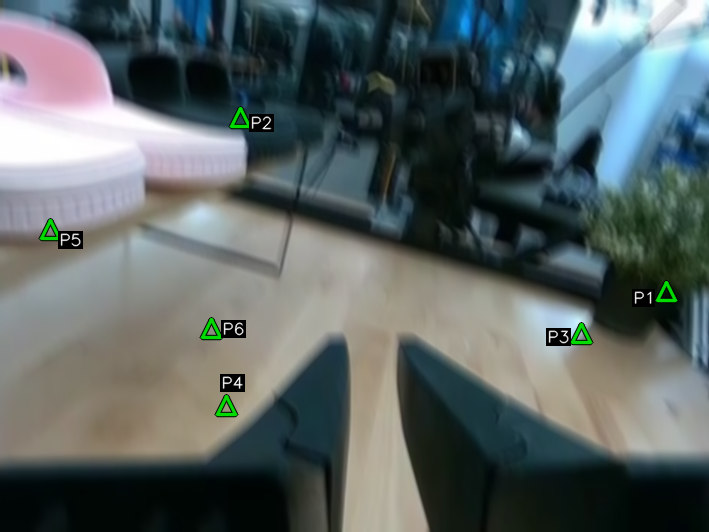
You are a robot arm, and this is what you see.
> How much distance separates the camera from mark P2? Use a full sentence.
In this image, the depth of mark P2 is roughly 0.398 m.
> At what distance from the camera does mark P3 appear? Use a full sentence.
The distance from the camera to mark P3 is 0.600 m.
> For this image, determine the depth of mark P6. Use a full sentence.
The distance from the camera to mark P6 is 0.415 m.
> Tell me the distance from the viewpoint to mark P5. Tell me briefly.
The camera depth at mark P5 is 0.171 m.
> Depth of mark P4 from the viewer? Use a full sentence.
Looking through the camera, mark P4 is about 0.330 m away.
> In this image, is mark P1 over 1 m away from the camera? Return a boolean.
false
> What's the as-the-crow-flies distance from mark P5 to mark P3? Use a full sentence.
The estimated distance from mark P3 to mark P5 is 0.587 m.
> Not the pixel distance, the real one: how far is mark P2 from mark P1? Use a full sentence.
A string stretched from mark P2 to mark P1 would measure 0.516 m.
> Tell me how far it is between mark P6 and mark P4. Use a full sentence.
A string stretched from mark P6 to mark P4 would measure 0.101 m.
